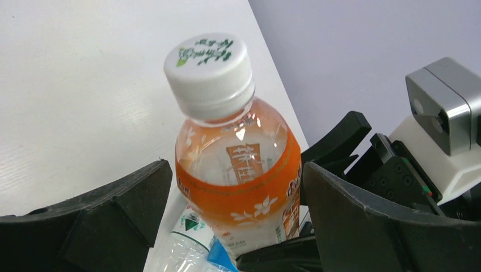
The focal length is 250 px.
What lateral correction lines the TCP up with the white cap?
0.3 inches to the left
Estimate the left/right move needed to align the gripper with the orange bottle.
0.1 inches to the right
I want to know how far the orange bottle is from the camera.
1. 4.1 inches
2. 6.4 inches
1
Estimate how far from the lens the white cap is.
1. 0.8 inches
2. 3.3 inches
3. 1.7 inches
2
